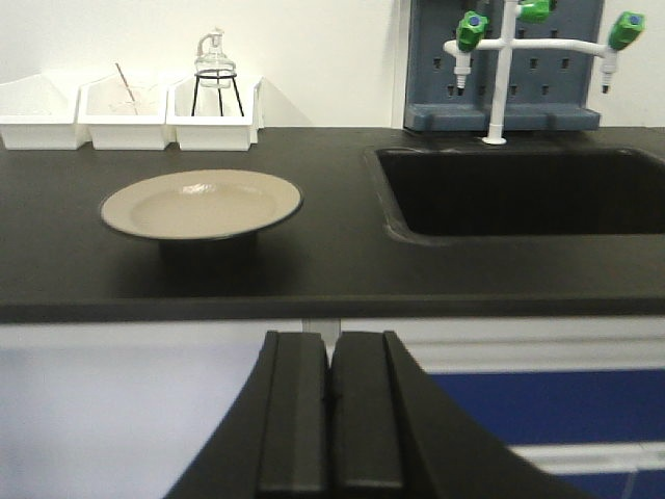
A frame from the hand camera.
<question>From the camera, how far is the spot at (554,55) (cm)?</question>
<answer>Roughly 111.0 centimetres.</answer>
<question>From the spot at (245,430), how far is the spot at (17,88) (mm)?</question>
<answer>Roughly 1140 millimetres.</answer>
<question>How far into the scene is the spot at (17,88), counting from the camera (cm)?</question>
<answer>Roughly 100.7 centimetres.</answer>
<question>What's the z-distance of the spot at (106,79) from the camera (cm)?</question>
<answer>Roughly 102.5 centimetres.</answer>
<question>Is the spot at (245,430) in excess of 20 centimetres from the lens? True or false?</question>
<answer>False.</answer>
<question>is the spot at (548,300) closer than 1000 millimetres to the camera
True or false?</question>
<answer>True.</answer>
